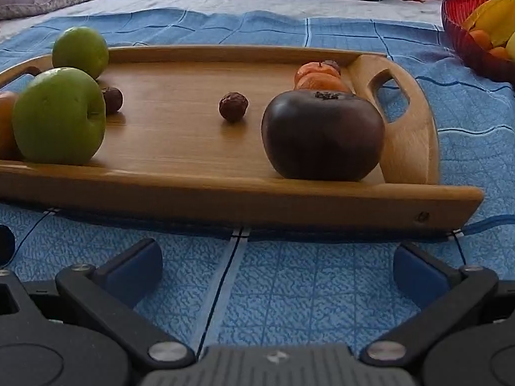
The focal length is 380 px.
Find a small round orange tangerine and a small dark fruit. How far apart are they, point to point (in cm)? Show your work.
Small round orange tangerine: pixel (314, 80), depth: about 24.0 cm
Small dark fruit: pixel (317, 134), depth: about 17.2 cm
Difference across the image: about 4.0 cm
Depth difference = 24.0 - 17.2 = 6.8 cm
Total distance = sqrt(difference across the image^2 + depth difference^2) = sqrt(4.0^2 + 6.8^2) = 7.9 cm
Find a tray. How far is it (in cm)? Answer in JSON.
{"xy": [170, 159], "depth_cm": 22.1}
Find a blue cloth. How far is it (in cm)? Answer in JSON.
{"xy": [507, 139], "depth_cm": 24.7}
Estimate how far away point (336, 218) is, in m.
0.171
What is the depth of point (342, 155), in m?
0.172
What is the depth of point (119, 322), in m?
0.063
